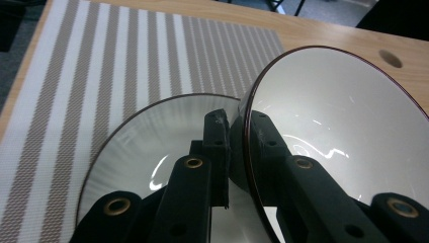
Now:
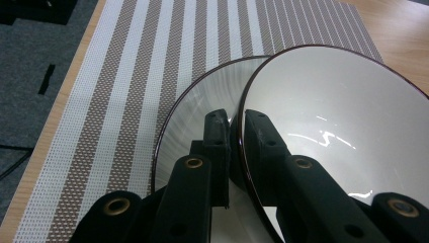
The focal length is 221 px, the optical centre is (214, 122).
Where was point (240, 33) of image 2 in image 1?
[169, 69]
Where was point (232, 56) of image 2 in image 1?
[162, 93]
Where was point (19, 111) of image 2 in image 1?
out of view
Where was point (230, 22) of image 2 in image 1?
[160, 60]
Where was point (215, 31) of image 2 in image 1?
[145, 70]
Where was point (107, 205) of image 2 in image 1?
on the gripper
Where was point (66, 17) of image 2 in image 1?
[6, 44]
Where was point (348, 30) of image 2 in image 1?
[269, 54]
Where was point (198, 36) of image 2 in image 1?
[129, 77]
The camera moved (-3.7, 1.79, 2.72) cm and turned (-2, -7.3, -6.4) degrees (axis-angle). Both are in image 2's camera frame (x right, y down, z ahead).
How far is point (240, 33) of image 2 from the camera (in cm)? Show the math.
Same point in image 1: (169, 69)
Lens distortion: small
With the camera's turn undone = (169, 69) rotated by (2, 7.3, 6.4) degrees = (204, 59)
Shift in x = 204 - 240 = -36 px
Pixels from centre = 204 - 214 = -10 px
Depth = (focal length · move right - pixels from centre · move ahead) / shift = (221 · (-3.7) - (-10) · 2.72) / (-36) = (-817.7 - (-27.2)) / (-36) = -790.5 / (-36) = 22.0 cm
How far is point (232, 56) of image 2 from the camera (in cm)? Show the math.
Same point in image 1: (162, 93)
Lens distortion: small
With the camera's turn undone = (162, 93) rotated by (2, 7.3, 6.4) degrees = (195, 82)
Shift in x = 195 - 232 = -37 px
Pixels from centre = 195 - 214 = -19 px
Depth = (focal length · move right - pixels from centre · move ahead) / shift = (221 · (-3.7) - (-19) · 2.72) / (-37) = (-817.7 - (-51.68)) / (-37) = -766.02 / (-37) = 20.7 cm
